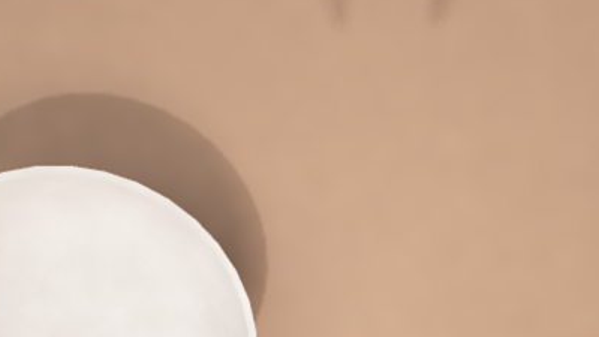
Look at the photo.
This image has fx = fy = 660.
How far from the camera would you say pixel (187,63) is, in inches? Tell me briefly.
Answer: From the viewpoint of this photo, pixel (187,63) is 11.7 in away.
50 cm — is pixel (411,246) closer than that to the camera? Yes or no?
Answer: yes
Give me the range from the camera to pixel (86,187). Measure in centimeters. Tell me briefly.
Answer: The z-distance from the camera to pixel (86,187) is 28.2 cm.
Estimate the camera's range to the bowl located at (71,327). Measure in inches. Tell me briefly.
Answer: The camera is separated from the bowl located at (71,327) by 12.5 in.
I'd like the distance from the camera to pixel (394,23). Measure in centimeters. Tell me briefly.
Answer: Along the camera's viewing axis, pixel (394,23) is 28.8 cm out.
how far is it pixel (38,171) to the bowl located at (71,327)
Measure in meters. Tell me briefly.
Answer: The straight-line distance between pixel (38,171) and the bowl located at (71,327) is 0.092 m.
